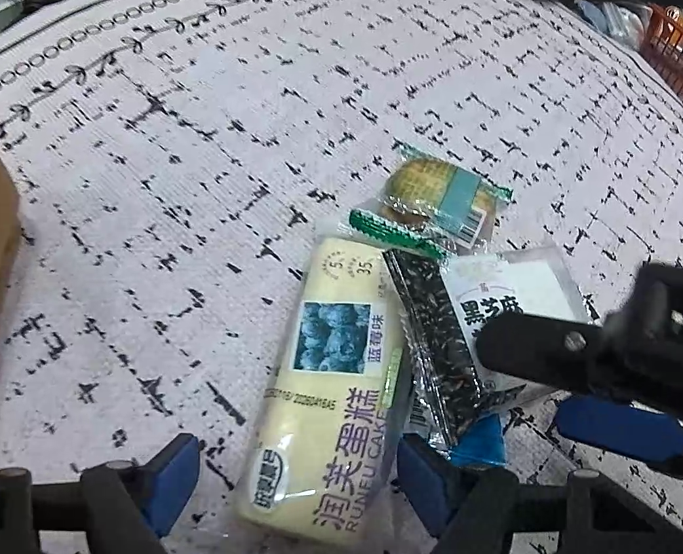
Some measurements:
1. What's the range from the camera to pixel <508, 439>? Use m.
around 0.186 m
2. Pixel <175, 108> is how far from the camera? Use m.
around 0.247 m
3. Who's closer to the camera, pixel <360, 490> or pixel <379, 336>?
pixel <360, 490>
4. Estimate depth: pixel <424, 201>. Use m.
around 0.209 m
5. From where this photo was taken, how far away is pixel <440, 199>? Use m.
around 0.212 m
6. How far are pixel <424, 201> and pixel <508, 439> from each other? Use m.
around 0.107 m
7. Compute the depth of pixel <72, 211> in camera coordinates. Use m.
around 0.204 m
